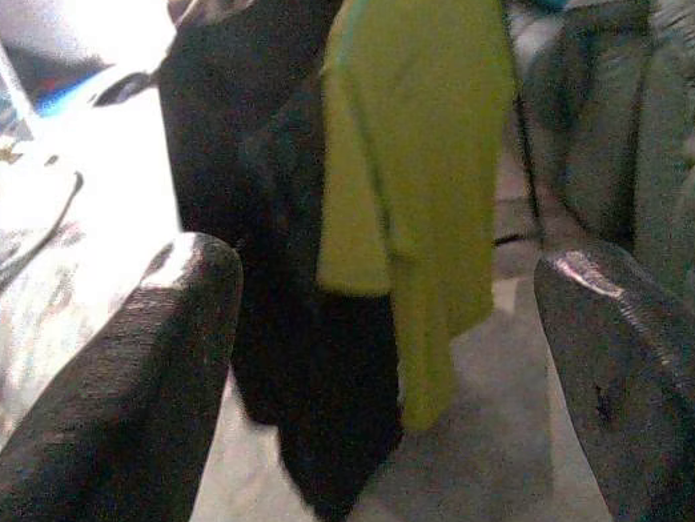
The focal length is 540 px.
Given pixel x=56, y=245 and pixel x=1, y=366, return the one closer to the camera. Pixel x=1, y=366.
Given pixel x=535, y=469 and pixel x=177, y=309, return the one closer to the camera. Pixel x=177, y=309.
Given pixel x=195, y=472 and pixel x=348, y=144, return the one closer to the camera. Pixel x=195, y=472.
What is the distance between the camera and pixel x=426, y=300? 0.570 m.
Tell me how far it is between pixel x=195, y=472 and pixel x=535, y=469. 0.827 m.
How far is pixel x=348, y=144 away from pixel x=56, y=245? 1.327 m.
